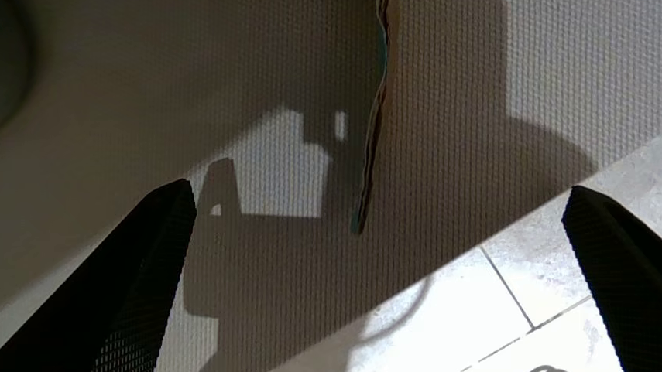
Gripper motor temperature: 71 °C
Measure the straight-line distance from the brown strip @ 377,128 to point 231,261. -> 0.064 meters
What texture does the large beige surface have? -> It has a fine, woven-looking texture of small repeated bumps.
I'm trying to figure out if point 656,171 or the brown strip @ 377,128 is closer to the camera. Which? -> the brown strip @ 377,128
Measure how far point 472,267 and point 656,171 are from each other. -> 0.225 meters
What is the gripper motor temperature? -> The gripper motor temperature is 71 °C.
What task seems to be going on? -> The task isn't clear, but the open gripper is facing a textured surface with a thin strip hanging over it.
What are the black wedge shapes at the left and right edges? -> They appear to be the gripper's own fingers.
